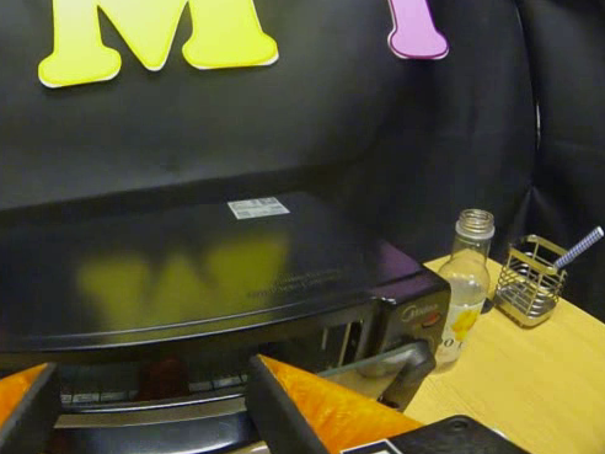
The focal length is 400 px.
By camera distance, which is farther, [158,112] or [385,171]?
[385,171]

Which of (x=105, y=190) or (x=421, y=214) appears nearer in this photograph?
(x=105, y=190)

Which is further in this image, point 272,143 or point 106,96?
point 272,143

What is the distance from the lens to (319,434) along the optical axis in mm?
97

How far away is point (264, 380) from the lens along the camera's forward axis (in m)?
0.133

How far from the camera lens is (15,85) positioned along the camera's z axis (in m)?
0.354

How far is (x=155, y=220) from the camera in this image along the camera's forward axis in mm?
306

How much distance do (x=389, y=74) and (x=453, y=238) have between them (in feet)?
1.299

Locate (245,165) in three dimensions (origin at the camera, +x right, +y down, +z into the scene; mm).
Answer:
(-76, -95, 528)

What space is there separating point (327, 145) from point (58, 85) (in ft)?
1.285

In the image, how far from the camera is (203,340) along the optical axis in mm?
165

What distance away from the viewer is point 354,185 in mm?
628

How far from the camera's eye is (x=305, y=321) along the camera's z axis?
0.184 metres

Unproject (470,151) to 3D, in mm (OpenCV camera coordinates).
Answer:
(364, -161, 760)

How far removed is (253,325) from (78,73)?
424mm

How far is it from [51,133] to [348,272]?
40.2cm

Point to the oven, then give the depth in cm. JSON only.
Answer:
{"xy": [161, 305], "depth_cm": 18.5}

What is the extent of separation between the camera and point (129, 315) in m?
0.175
